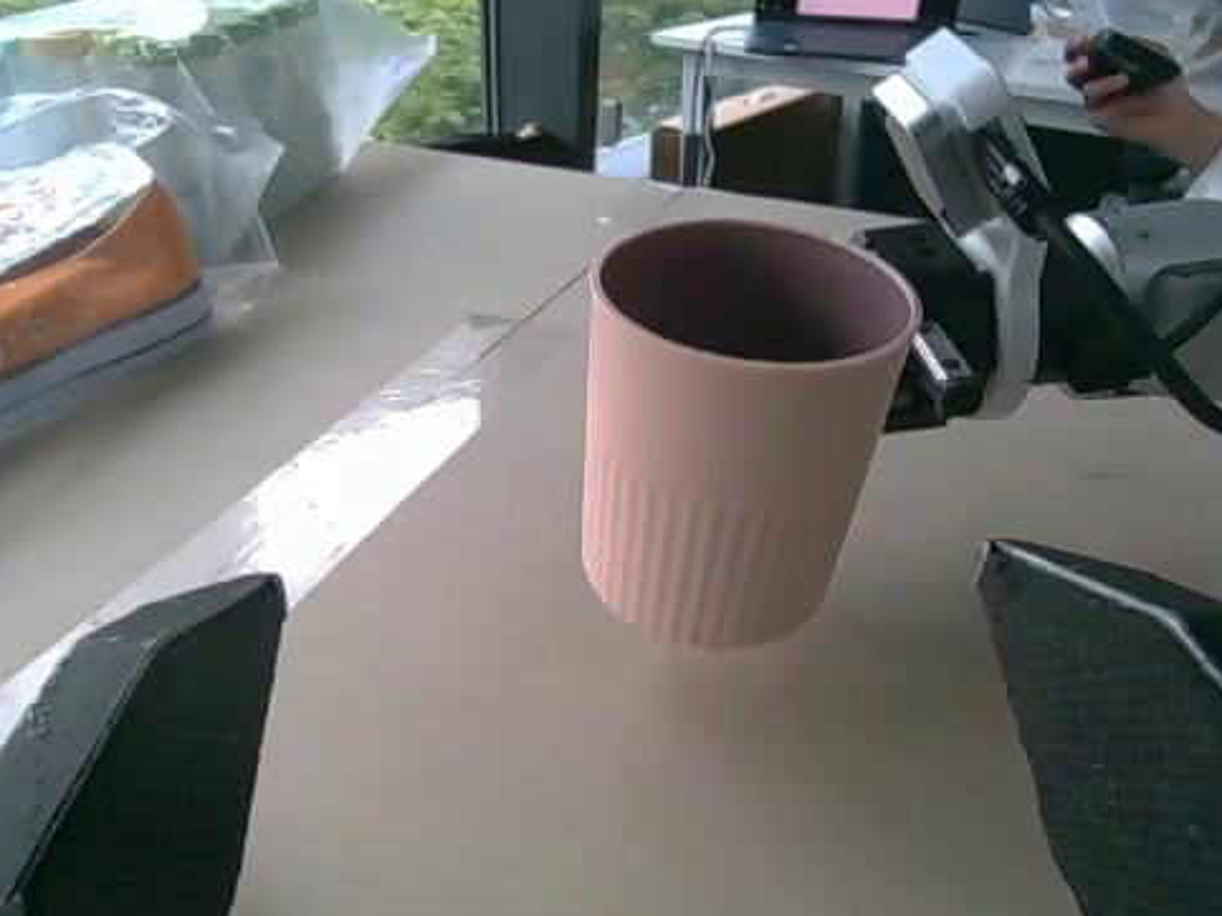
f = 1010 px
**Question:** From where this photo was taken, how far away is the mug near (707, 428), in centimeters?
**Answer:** Its depth is about 24.2 centimeters.

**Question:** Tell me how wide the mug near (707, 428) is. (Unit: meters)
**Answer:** It's about 0.077 meters across.

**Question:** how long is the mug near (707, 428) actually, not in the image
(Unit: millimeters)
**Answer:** Approximately 123 millimeters.

